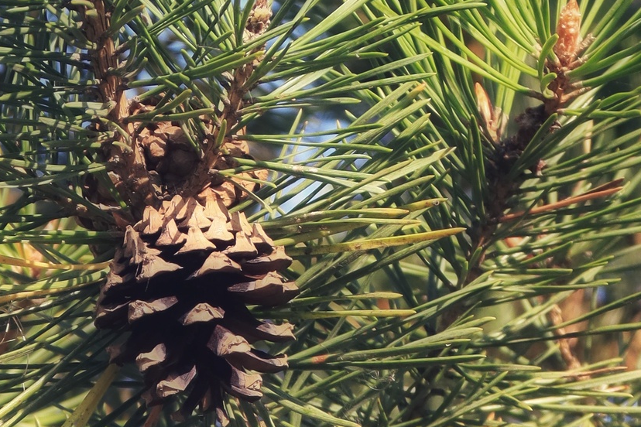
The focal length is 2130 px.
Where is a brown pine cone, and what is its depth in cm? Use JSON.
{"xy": [197, 302], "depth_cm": 46.3}
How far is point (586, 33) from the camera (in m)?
0.450
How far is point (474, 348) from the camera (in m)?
0.516
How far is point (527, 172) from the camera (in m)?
0.479
